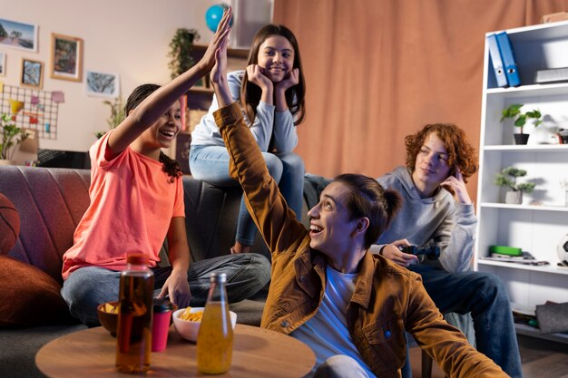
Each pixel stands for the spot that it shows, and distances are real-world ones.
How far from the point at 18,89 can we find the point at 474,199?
363 cm

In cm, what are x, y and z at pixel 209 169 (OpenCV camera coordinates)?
(-32, -8, 265)

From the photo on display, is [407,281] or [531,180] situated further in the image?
[531,180]

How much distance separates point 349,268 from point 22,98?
13.6ft

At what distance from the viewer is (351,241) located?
5.47ft

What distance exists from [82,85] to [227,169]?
3.19m

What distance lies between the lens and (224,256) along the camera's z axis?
226cm

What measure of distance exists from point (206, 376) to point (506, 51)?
3516 mm

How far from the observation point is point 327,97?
525 centimetres

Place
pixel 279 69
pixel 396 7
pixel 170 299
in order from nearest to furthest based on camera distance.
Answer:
pixel 170 299, pixel 279 69, pixel 396 7

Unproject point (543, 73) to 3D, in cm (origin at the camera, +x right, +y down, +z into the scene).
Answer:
(164, -73, 387)

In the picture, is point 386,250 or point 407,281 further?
point 386,250

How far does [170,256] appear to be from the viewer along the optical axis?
2166 millimetres

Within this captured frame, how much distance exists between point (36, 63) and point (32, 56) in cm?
7

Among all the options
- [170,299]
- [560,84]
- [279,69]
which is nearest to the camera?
[170,299]

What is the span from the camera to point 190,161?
273 cm

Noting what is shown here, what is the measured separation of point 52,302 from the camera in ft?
6.26

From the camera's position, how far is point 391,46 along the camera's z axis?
481 centimetres

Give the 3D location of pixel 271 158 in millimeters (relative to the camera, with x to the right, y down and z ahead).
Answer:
(-49, -123, 2439)

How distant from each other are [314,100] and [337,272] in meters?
3.78

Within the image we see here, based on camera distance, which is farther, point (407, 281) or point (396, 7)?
point (396, 7)

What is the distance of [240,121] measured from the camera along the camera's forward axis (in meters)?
1.69

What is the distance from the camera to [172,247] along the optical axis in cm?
216
